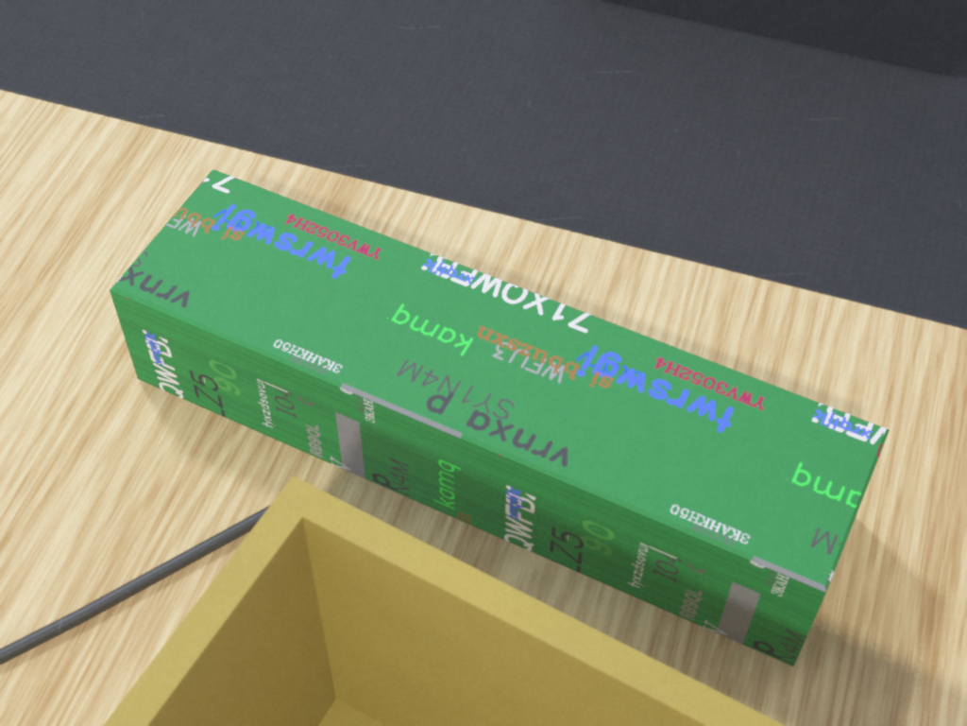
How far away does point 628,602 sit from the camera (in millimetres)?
327

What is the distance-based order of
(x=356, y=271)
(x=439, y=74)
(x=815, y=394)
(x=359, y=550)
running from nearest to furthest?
(x=359, y=550), (x=356, y=271), (x=815, y=394), (x=439, y=74)

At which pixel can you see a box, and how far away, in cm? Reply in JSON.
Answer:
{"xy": [503, 409], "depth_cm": 31.4}

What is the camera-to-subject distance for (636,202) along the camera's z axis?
1.482 meters

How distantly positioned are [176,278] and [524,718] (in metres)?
0.140

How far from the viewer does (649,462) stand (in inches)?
12.03

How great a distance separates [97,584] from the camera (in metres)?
0.329

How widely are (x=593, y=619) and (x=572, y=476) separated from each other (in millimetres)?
41

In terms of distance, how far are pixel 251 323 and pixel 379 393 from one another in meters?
0.037

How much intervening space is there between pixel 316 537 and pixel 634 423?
0.297 ft

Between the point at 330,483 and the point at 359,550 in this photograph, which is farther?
the point at 330,483

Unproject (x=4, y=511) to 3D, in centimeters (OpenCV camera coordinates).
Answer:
(-11.6, 3.6, 34.0)

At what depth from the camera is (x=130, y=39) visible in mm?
1630

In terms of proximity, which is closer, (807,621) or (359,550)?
(359,550)

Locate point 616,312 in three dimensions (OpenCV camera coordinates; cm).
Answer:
(3.6, -1.4, 37.9)

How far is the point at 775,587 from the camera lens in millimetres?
296

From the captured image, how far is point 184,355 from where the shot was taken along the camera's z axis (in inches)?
13.44

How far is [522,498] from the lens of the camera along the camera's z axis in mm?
317
